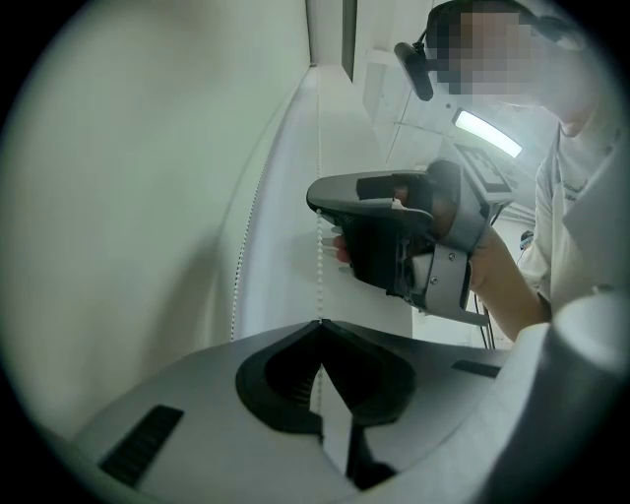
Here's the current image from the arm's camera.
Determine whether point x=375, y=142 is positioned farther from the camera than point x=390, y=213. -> Yes
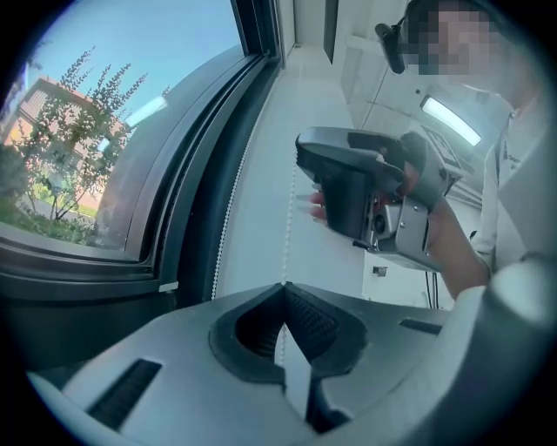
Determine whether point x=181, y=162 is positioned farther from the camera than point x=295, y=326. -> Yes
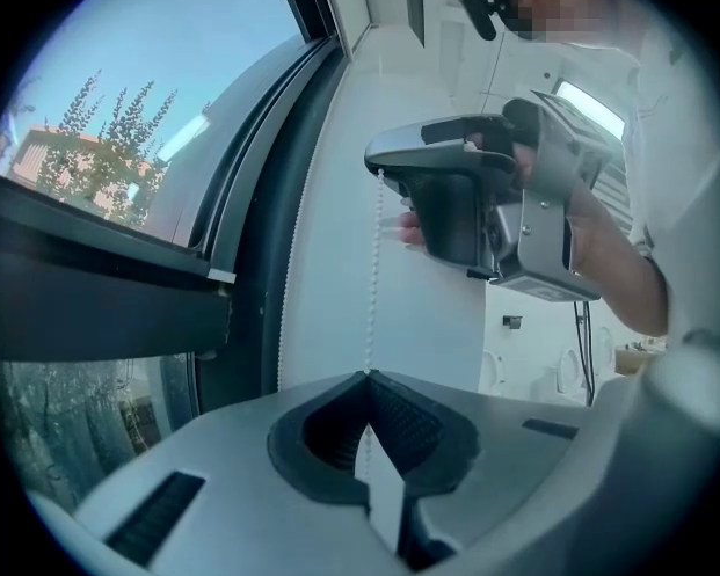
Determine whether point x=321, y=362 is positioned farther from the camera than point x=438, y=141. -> Yes
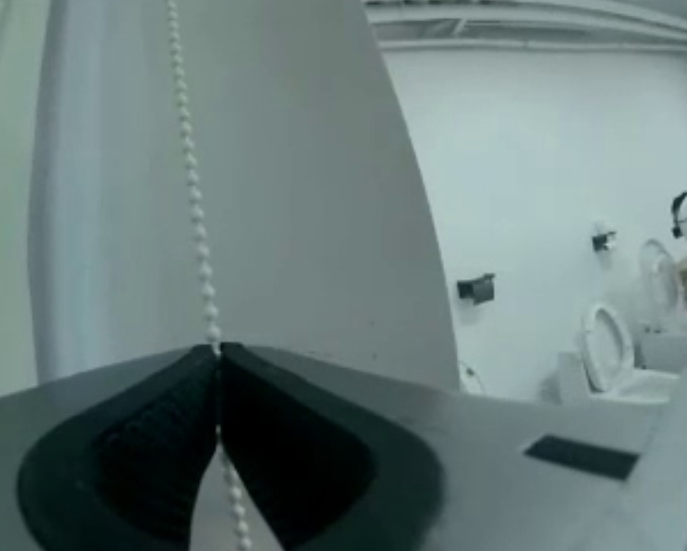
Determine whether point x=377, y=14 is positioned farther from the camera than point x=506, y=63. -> No
